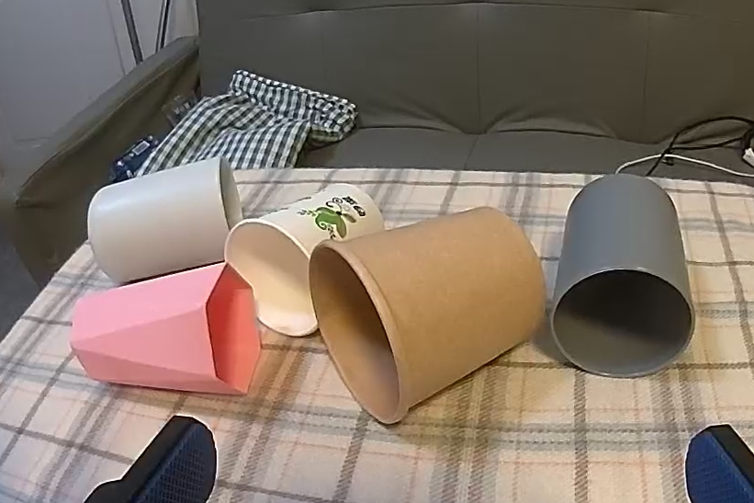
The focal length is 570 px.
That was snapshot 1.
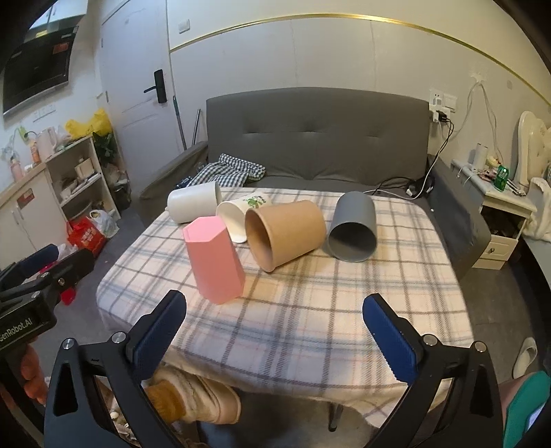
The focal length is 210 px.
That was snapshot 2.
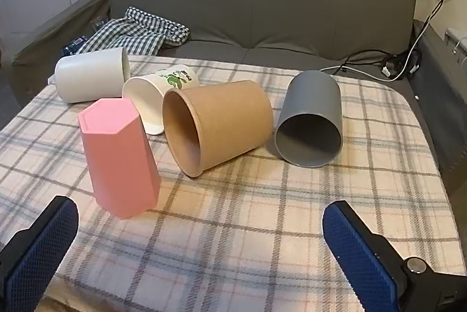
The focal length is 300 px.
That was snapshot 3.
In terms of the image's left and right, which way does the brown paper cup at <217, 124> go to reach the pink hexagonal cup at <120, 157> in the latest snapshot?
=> Left
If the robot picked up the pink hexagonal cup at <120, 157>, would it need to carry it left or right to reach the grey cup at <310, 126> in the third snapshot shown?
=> Right
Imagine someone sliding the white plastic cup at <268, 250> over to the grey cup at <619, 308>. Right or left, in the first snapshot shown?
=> Right
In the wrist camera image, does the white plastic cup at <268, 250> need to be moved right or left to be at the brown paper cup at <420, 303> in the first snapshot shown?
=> Right
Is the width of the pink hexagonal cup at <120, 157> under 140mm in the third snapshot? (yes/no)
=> Yes
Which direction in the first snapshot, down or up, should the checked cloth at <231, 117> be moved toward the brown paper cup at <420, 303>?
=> Down
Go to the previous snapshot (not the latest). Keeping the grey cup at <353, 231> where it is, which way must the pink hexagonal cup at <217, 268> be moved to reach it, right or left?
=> Right
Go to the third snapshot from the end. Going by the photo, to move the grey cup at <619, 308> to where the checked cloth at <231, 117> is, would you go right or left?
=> Left
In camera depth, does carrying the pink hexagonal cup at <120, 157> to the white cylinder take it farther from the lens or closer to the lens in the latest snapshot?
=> Farther
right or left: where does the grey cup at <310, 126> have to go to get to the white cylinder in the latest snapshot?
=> Left
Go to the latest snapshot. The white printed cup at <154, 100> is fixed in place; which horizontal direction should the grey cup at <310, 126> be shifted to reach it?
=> Left
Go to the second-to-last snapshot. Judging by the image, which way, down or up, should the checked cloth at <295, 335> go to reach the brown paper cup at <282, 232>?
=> Up
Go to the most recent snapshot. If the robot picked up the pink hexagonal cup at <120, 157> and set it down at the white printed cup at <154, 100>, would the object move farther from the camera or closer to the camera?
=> Farther
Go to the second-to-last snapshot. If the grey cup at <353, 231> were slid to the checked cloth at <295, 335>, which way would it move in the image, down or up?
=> Down
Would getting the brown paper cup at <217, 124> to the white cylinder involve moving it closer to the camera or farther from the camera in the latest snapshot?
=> Farther
